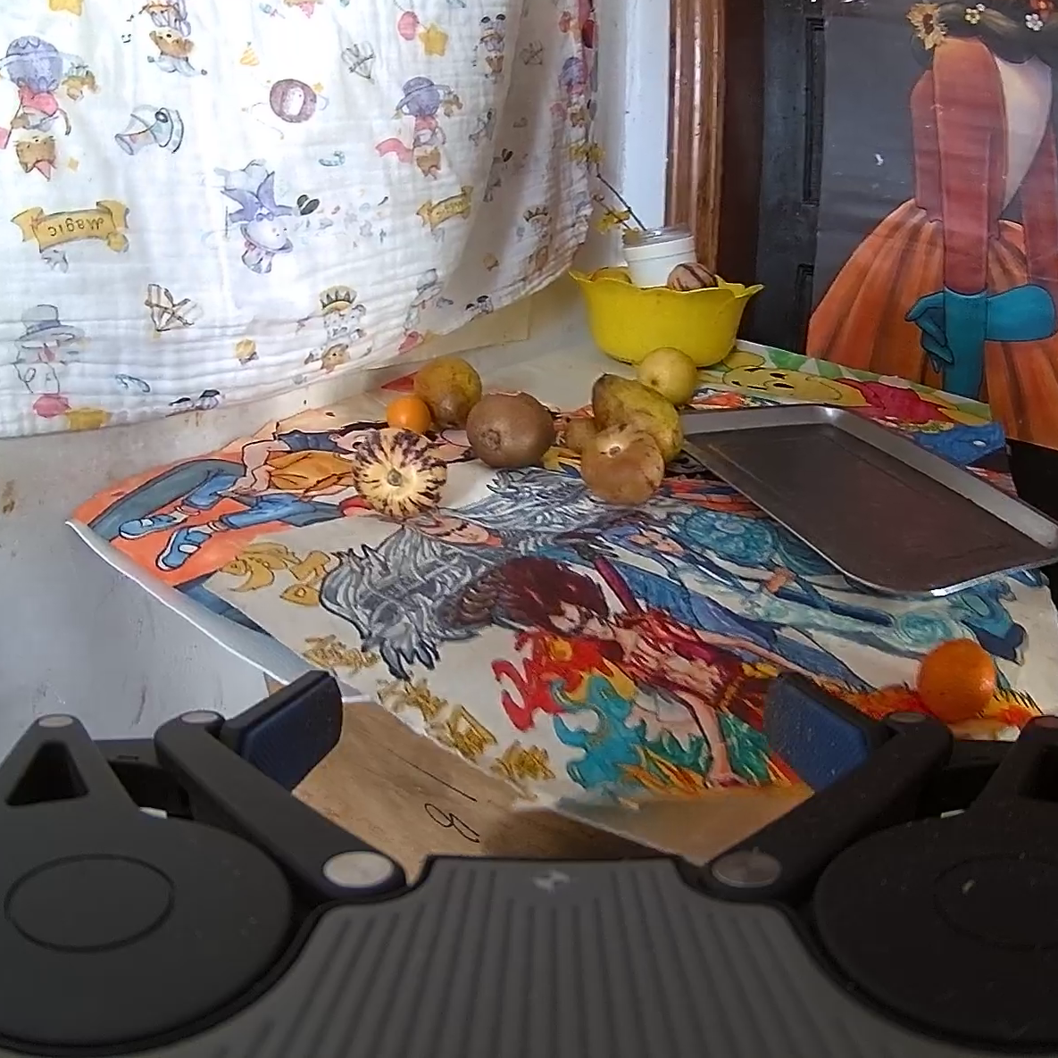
Do you know how wide the kiwi at (510, 431) is? A rough figure will do. Spell it out. six centimetres
Do you know how wide the striped melon at (398, 474) is? A rough figure will do. Spell it out. five centimetres
Which one is closer up, the empty metal tray at (870, 505) or the yellow bowl at (664, 318)? the empty metal tray
How far from the camera would you say the yellow lemon at (669, 371) is? A rough figure will do. Spell it out. fifty-seven centimetres
Please compare the colourful cartoon cloth at (548, 595) and the striped melon at (398, 474) and say which is nearer to the camera. the colourful cartoon cloth
